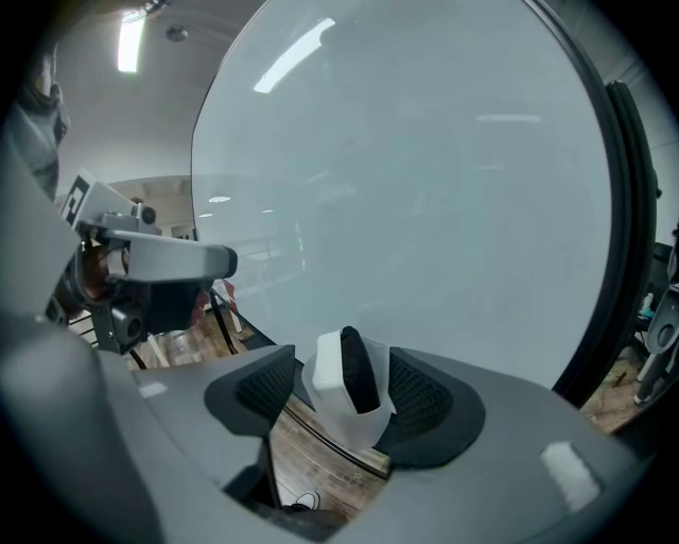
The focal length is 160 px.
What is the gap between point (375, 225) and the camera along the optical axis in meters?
0.119

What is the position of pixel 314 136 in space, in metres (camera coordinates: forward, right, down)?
(0.126, -0.025, -0.126)

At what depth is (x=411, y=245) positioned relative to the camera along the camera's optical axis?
106 millimetres

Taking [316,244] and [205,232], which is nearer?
[316,244]

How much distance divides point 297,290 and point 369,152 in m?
0.169

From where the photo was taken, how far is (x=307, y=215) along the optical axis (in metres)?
0.158

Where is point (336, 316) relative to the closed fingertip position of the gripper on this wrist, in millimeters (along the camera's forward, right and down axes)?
(62, 2, -2)

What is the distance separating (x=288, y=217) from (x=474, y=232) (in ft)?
0.581

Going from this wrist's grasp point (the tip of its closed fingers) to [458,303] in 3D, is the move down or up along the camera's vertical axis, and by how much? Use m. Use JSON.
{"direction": "up", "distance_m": 0.029}

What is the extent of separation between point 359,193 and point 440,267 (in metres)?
0.081

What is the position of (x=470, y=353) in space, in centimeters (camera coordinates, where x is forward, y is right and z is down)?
(9.4, 9.9, 6.4)

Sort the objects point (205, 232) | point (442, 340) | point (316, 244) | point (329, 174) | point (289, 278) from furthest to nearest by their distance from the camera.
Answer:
point (205, 232) > point (289, 278) > point (316, 244) > point (329, 174) > point (442, 340)

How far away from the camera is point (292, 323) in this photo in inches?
9.16

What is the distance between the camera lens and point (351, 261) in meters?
0.140

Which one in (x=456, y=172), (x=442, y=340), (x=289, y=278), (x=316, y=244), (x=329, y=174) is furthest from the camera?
(x=289, y=278)

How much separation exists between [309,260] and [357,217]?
75mm

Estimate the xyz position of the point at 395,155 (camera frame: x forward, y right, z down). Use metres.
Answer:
(0.094, 0.037, -0.078)

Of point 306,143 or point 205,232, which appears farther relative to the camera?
point 205,232

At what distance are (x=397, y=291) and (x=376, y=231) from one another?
0.050m

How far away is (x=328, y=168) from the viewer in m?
0.129

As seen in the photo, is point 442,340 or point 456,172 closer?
point 456,172

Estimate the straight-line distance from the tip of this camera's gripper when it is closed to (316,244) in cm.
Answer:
9.6

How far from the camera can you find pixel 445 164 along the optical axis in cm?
7.8

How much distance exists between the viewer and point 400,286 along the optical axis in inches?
4.65

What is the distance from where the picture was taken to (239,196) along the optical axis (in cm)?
24.6

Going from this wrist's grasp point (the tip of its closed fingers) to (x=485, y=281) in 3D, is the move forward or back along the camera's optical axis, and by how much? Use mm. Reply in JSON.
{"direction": "back", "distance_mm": 26}

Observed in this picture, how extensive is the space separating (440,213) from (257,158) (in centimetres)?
24.3
